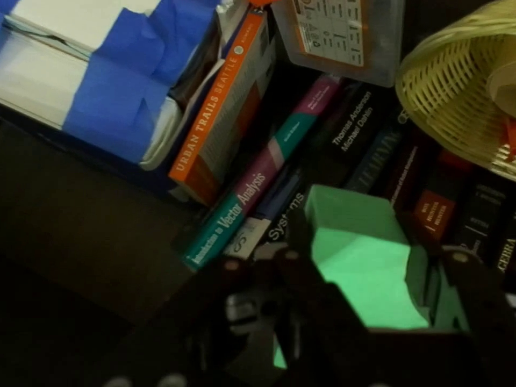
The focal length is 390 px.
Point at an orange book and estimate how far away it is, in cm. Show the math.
Pixel: (242, 79)
Endpoints: (188, 193), (267, 27)
Size in pixels = √((267 - 188)² + (193 - 27)²) = 184 px
Physical size ≈ 16.5 cm
Distance from the camera = focal length · physical size / size in pixels = 390 · 16.5 / 184 = 35.0 cm
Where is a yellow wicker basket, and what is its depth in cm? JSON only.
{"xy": [445, 70], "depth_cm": 27.6}
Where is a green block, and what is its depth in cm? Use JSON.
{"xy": [361, 248], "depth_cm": 15.5}
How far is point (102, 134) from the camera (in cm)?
28.2
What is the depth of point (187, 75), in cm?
28.9
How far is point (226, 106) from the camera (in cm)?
32.5
